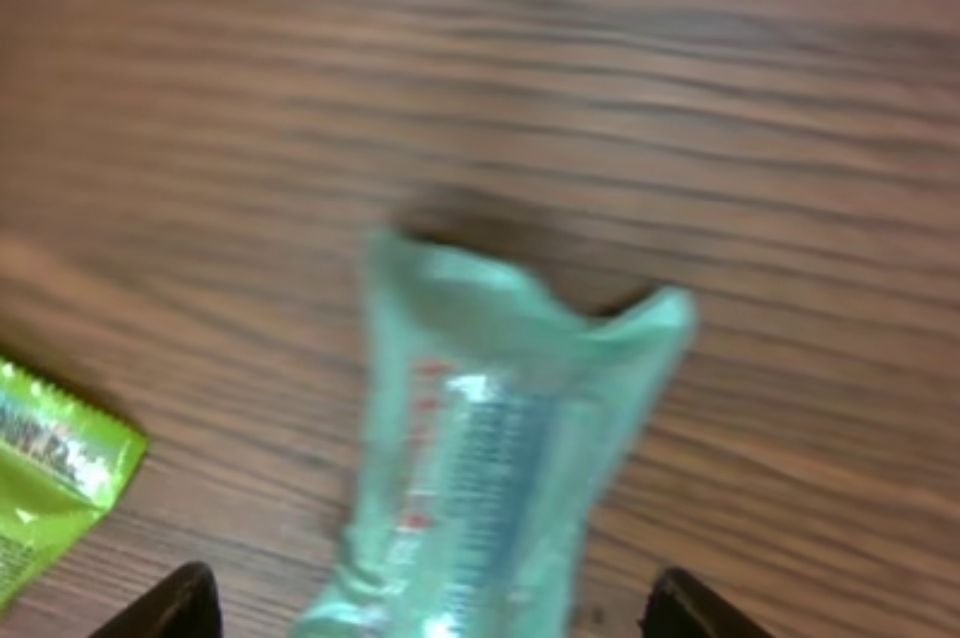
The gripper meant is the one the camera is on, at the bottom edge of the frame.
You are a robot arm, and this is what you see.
Looking down the gripper's axis, the fingertips are behind the teal wipes packet at column 517, row 384 by 8.0 cm.
To center on the green packet at column 6, row 459, the arm must translate left.
With respect to the fingers, the teal wipes packet at column 517, row 384 is located on the right.
